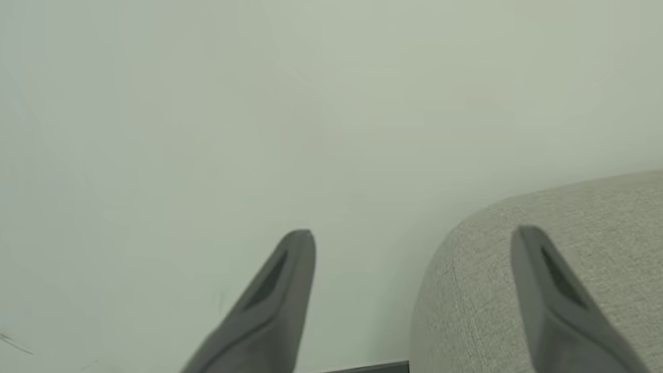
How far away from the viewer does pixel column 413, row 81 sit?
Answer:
About 0.426 m from the camera.
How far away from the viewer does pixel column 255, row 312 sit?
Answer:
About 0.085 m from the camera.
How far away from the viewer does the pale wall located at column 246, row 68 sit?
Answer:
About 0.428 m from the camera.
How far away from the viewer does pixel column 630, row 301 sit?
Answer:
About 0.223 m from the camera.
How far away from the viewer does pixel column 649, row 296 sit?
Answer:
About 0.222 m from the camera.
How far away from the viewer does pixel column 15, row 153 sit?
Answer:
About 0.471 m from the camera.
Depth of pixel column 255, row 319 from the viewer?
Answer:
0.084 m or so.
